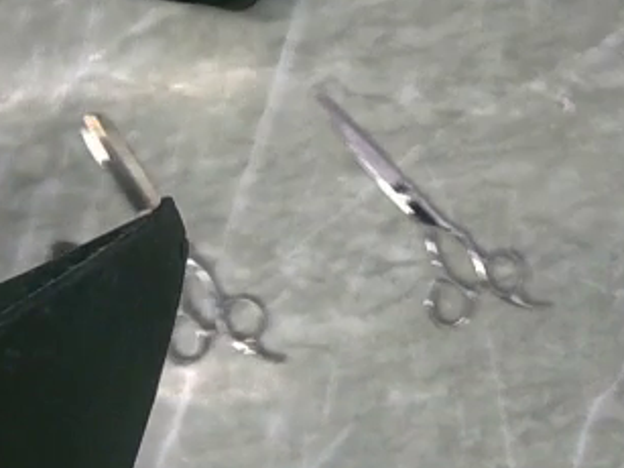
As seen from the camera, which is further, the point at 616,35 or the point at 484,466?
the point at 484,466

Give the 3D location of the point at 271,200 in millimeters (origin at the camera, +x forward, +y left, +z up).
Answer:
(442, 21, 19)

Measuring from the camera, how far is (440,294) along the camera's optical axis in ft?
1.436

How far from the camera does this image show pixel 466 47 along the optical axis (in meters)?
0.420

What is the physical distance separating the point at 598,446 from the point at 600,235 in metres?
0.117

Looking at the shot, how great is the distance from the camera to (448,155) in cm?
42.8

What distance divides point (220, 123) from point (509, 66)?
0.160 m

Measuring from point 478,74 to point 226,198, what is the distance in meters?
0.152

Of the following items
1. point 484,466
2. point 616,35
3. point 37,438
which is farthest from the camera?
point 484,466

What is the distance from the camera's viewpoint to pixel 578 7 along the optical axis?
41.0cm

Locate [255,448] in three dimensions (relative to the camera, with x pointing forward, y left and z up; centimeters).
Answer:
(46.0, 2.9, -11.5)

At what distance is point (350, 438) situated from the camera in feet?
1.487

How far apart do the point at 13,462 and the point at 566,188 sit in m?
0.367

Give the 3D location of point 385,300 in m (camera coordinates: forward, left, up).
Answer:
(0.442, -0.041, -0.035)

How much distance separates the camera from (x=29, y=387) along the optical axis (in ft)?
0.342

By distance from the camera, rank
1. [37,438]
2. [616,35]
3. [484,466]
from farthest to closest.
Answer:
[484,466] > [616,35] > [37,438]

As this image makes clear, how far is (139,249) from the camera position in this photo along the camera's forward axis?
13.6cm

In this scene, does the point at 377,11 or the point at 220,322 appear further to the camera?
the point at 220,322

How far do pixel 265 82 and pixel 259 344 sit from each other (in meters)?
0.142

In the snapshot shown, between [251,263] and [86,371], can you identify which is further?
[251,263]

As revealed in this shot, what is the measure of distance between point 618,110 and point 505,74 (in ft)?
0.216

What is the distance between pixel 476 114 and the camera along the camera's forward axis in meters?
0.423

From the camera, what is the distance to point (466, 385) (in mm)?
442
